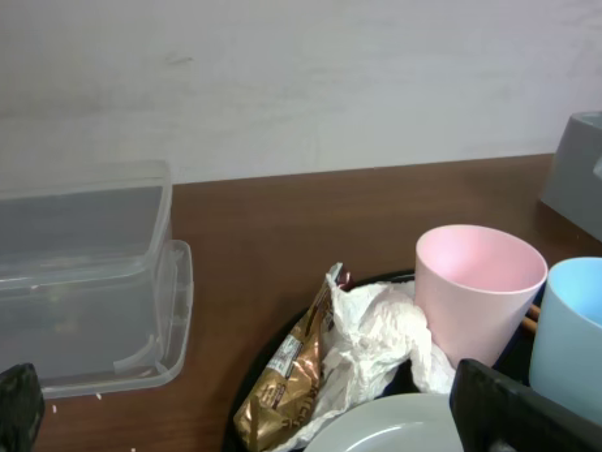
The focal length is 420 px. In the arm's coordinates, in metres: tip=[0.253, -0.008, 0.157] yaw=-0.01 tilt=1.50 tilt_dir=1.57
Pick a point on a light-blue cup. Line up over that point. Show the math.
Light-blue cup: pixel (597, 366)
Going straight down, the gripper lands: below the picture
Gap right in the picture ≈ 0.188 m
Gap up in the picture ≈ 0.101 m
Picture right, in the arm's axes = (cos(yaw), sin(yaw)) = (cos(-0.01), sin(-0.01)) = (1.000, -0.010)
Picture up, in the arm's axes = (-sin(yaw), cos(yaw)) = (0.010, 1.000)
Move = gap right × picture right + gap up × picture up = 0.188 × (1.000, -0.010) + 0.101 × (0.010, 1.000) = (0.189, 0.099) m
Goal = tip + move = (0.253, -0.008) + (0.189, 0.099) = (0.442, 0.091) m
Distance to move = √(0.189² + 0.099²) = 0.213 m
Lined up before the move (within 0.02 m)? 0.213 ≥ 0.02, so no
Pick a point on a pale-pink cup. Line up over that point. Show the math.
Pale-pink cup: pixel (481, 271)
Going straight down, the gripper lands: below the picture
Gap right in the picture ≈ 0.164 m
Gap up in the picture ≈ 0.190 m
Picture right, in the arm's axes = (cos(yaw), sin(yaw)) = (cos(-0.01), sin(-0.01)) = (1.000, -0.010)
Picture up, in the arm's axes = (-sin(yaw), cos(yaw)) = (0.010, 1.000)
Move = gap right × picture right + gap up × picture up = 0.164 × (1.000, -0.010) + 0.190 × (0.010, 1.000) = (0.166, 0.188) m
Goal = tip + move = (0.253, -0.008) + (0.166, 0.188) = (0.419, 0.180) m
Distance to move = √(0.166² + 0.188²) = 0.251 m
Lined up before the move (within 0.02 m)? 0.251 ≥ 0.02, so no
